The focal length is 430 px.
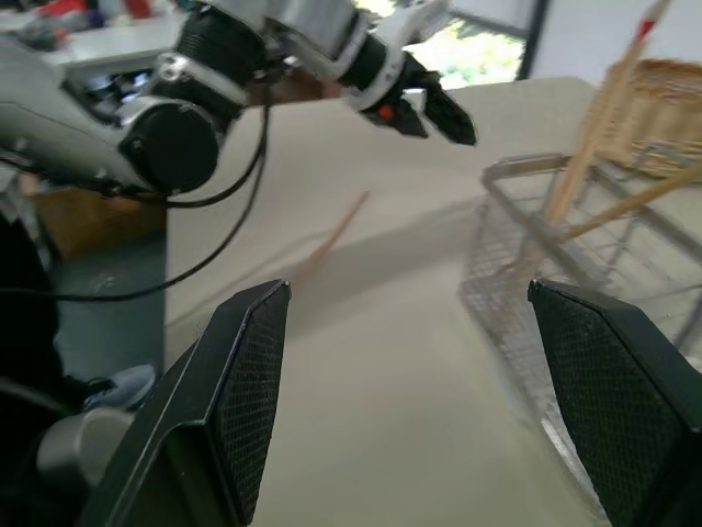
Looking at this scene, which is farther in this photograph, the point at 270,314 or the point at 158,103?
the point at 158,103

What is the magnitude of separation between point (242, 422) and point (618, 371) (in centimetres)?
5.9

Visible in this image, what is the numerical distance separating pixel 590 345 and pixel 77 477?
1.363ft

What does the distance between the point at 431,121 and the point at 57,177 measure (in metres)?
0.302

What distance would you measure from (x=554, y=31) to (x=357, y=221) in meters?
0.900

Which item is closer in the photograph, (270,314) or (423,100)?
(270,314)

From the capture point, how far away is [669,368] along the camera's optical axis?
63 mm

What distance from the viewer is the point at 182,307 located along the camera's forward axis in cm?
40.7

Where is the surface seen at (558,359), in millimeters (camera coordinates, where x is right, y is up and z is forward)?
(44, -20, 88)

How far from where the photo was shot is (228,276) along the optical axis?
1.438 feet

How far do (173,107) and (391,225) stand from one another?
0.286m

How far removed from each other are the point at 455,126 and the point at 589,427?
361mm

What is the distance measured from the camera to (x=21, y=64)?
25.2cm

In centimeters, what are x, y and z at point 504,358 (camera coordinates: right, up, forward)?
(12.8, -7.7, 34.6)

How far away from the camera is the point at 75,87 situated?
0.887ft

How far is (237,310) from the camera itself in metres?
0.077

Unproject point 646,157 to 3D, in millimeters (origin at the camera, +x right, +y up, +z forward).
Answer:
(388, 135, 551)

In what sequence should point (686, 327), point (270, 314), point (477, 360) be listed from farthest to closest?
point (477, 360) > point (686, 327) > point (270, 314)

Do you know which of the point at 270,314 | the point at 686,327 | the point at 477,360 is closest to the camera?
the point at 270,314

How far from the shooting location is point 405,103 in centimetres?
38.4

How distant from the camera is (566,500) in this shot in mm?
276

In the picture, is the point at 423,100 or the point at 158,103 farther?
the point at 423,100

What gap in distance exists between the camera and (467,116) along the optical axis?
39.5 cm
